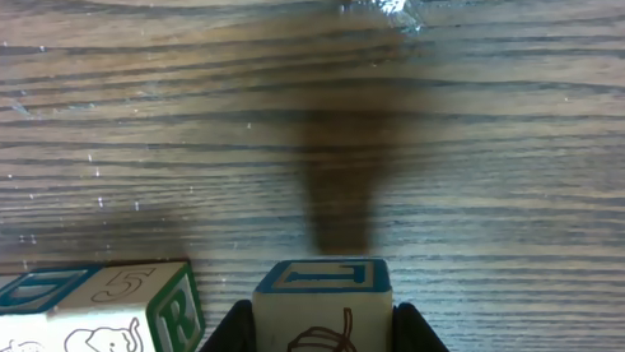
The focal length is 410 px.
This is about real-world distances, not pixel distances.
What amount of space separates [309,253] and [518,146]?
0.07 meters

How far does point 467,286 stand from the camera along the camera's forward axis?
13.4cm

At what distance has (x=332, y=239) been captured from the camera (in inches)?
5.37

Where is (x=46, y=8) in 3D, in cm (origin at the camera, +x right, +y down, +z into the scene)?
(-8.0, -5.0, 12.8)

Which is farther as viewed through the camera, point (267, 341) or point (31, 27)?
point (31, 27)

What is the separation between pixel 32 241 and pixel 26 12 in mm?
77

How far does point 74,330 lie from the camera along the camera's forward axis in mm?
123

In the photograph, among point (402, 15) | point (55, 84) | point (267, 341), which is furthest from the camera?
point (55, 84)

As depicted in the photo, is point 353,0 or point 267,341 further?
point 353,0

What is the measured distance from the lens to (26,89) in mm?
136

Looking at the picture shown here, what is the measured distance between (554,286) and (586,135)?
50 mm

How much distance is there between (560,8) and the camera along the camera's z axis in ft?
0.35

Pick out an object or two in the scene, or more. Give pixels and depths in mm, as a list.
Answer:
- leaf cube (321,320): 84 mm

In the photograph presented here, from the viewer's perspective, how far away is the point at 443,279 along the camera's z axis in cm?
13.5

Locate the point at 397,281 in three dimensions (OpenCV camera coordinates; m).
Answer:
(0.029, 0.035, 0.137)

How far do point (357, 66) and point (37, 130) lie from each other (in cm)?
10.6

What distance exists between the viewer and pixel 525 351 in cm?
13.8

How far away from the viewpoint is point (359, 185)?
0.427 feet
